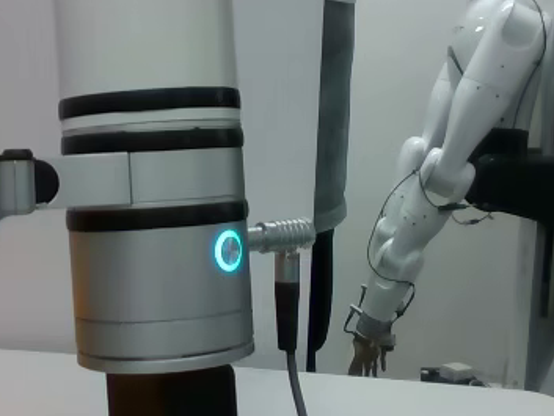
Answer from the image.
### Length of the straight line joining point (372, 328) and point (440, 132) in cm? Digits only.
44.9

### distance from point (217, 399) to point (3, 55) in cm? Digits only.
55.9

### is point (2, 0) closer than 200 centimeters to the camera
Yes

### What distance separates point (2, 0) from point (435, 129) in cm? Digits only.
142.7

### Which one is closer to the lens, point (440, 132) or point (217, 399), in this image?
point (217, 399)

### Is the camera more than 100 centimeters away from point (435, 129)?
Yes

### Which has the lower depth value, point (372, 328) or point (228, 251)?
point (228, 251)

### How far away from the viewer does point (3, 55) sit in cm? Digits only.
81.0

